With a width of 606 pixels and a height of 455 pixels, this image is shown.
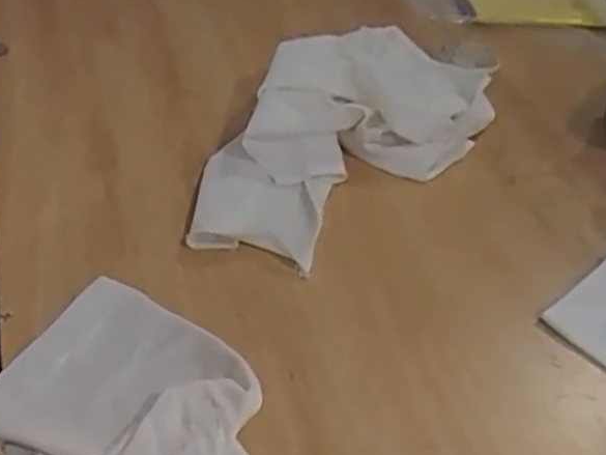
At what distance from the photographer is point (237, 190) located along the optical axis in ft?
1.982

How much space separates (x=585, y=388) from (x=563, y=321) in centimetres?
5.4

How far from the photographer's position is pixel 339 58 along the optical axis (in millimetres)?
655

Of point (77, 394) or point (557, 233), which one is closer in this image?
point (77, 394)

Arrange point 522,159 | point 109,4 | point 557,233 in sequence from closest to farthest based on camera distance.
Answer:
point 557,233 → point 522,159 → point 109,4

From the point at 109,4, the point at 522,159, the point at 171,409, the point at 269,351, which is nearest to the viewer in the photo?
the point at 171,409

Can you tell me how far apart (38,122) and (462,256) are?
40.2cm

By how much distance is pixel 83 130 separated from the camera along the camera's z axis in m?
0.678

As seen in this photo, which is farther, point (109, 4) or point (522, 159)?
point (109, 4)

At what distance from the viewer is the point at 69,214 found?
59.9cm

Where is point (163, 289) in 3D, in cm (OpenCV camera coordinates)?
(-10.3, 4.6, 54.1)

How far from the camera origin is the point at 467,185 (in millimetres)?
668

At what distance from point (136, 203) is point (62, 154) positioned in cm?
9.9

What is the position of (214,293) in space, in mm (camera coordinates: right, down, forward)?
(-65, 49, 541)

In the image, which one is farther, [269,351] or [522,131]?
[522,131]

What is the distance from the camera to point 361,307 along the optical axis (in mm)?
554

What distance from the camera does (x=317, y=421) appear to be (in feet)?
1.583

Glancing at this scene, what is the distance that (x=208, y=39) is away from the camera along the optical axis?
0.825 meters

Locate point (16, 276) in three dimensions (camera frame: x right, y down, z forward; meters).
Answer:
(-0.213, 0.036, 0.546)

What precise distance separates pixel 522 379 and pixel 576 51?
0.498m

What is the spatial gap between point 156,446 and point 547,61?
0.662 meters

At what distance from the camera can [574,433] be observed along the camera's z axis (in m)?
0.486

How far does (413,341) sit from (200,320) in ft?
0.506
